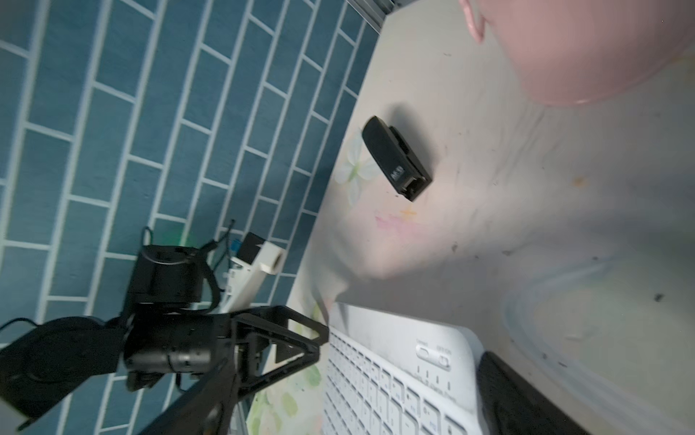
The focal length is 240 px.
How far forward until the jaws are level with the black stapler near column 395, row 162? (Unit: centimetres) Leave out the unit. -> 18.4
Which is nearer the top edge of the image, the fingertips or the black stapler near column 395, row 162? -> The black stapler near column 395, row 162.
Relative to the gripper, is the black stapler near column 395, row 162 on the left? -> No.
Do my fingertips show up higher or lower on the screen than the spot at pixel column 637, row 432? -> Higher.
